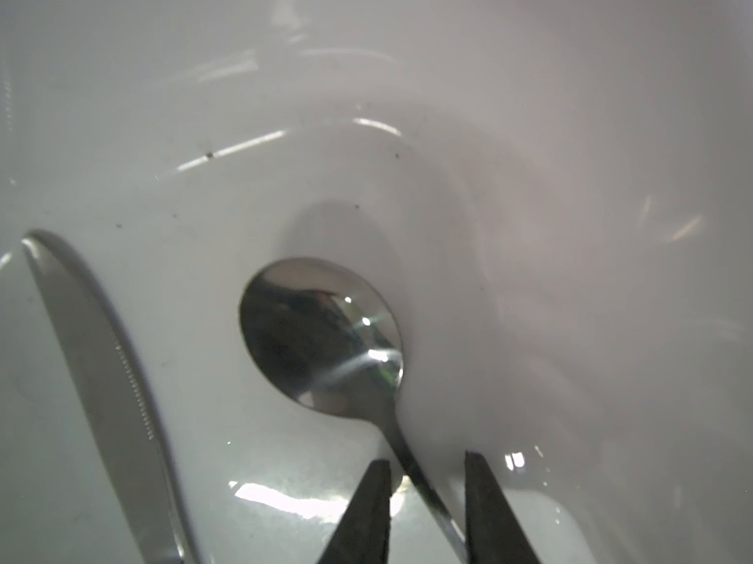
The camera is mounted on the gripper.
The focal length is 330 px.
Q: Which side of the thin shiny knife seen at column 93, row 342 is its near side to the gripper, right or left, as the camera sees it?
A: right
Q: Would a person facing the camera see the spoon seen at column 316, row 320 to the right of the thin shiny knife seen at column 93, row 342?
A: no
